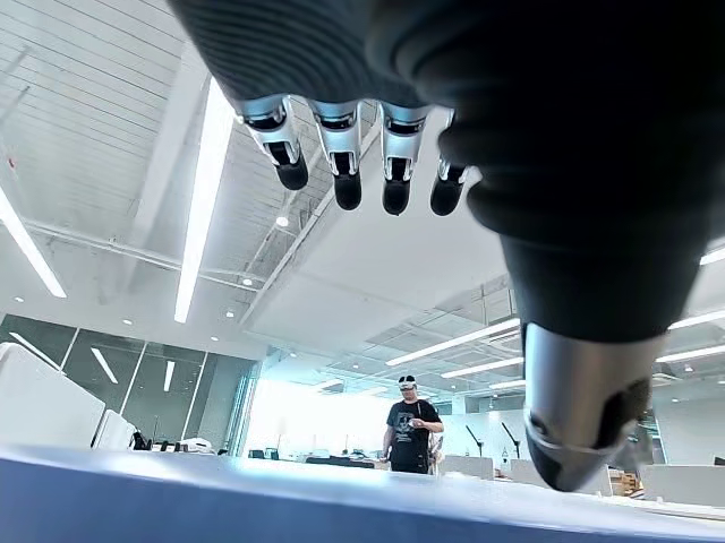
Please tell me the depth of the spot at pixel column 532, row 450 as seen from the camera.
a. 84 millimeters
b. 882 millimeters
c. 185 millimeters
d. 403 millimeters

a

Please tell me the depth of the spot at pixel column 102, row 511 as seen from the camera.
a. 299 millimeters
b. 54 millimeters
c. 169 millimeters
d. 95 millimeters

d

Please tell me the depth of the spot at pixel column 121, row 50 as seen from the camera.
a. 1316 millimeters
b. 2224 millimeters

a

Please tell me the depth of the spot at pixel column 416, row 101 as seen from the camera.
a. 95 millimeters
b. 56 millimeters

a

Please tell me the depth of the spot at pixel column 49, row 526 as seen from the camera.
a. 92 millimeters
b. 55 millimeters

a

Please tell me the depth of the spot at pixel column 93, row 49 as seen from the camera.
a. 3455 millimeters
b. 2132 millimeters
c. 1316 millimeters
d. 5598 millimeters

c

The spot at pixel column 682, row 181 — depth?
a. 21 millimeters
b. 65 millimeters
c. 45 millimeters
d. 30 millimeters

c

